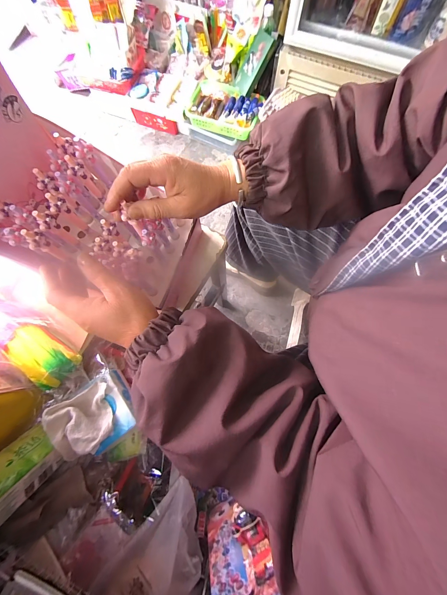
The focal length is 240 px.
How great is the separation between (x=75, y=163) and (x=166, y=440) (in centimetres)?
31.2

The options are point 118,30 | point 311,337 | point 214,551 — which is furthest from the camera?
point 118,30

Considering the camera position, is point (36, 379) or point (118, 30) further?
point (118, 30)

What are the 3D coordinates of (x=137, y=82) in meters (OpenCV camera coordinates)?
(-0.333, -0.834, 0.916)

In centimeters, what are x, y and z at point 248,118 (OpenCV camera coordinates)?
(9.1, -66.8, 88.9)

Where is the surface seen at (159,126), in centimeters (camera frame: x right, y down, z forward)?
(-27.9, -74.4, 103.1)

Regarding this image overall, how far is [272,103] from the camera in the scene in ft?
2.82

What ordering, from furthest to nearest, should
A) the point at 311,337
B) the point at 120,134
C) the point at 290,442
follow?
the point at 120,134 > the point at 311,337 > the point at 290,442

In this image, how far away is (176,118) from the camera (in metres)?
0.96

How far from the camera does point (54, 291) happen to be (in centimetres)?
24.2

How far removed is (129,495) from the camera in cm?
49.4

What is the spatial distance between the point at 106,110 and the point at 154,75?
251 mm

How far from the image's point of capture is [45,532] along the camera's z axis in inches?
15.97

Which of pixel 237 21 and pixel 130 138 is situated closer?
pixel 237 21

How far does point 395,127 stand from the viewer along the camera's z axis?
0.773 feet

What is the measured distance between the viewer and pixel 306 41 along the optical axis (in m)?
0.77

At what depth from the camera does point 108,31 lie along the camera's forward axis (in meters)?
0.85

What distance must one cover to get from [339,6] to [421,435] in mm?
1237

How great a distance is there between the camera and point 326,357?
0.23 metres

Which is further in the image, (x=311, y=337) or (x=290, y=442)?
(x=311, y=337)

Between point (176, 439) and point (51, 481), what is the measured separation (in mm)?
375

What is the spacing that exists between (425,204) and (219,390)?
20.8cm

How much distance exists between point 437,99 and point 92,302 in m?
0.36
